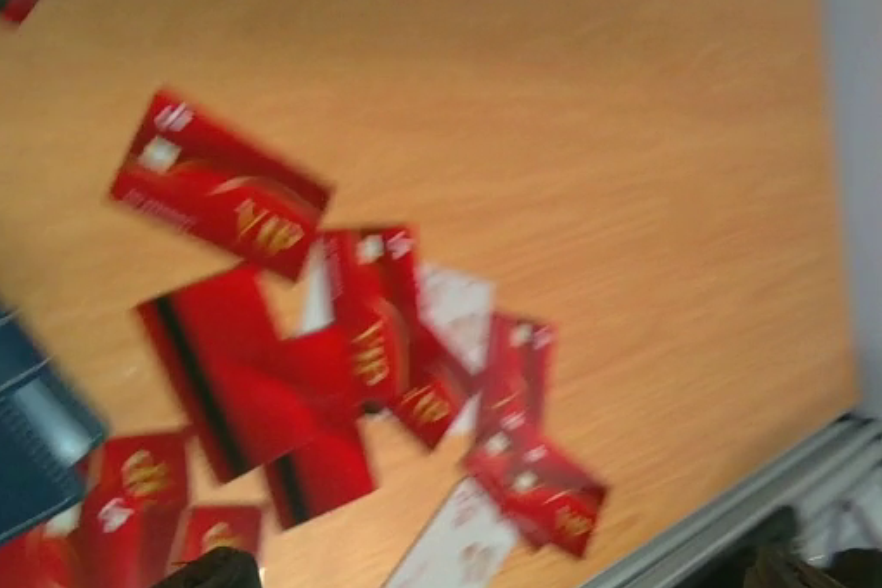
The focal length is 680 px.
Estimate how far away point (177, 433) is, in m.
0.283
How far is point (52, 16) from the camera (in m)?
0.254
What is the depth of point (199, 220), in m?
0.288
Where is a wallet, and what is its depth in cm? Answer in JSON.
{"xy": [21, 426], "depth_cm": 20.9}
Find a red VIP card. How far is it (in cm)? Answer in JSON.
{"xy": [189, 172], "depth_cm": 28.5}
